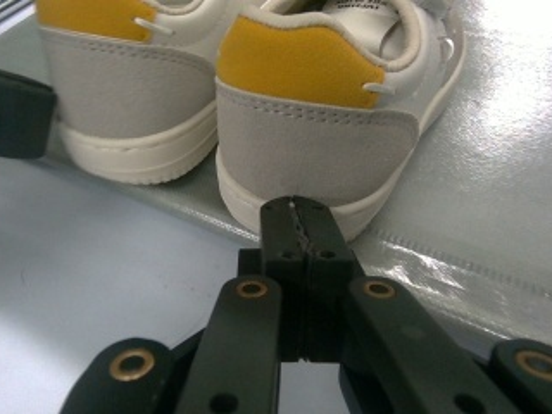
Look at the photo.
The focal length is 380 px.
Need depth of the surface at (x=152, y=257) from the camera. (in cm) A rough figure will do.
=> 14 cm
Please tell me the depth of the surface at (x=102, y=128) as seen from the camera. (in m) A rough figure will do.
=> 0.13 m
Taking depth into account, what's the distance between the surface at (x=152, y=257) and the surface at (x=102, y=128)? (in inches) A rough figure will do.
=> 2 in
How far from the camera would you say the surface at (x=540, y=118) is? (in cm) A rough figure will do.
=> 17 cm
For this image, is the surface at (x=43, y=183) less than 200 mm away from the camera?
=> yes
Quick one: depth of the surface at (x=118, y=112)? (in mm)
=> 124 mm
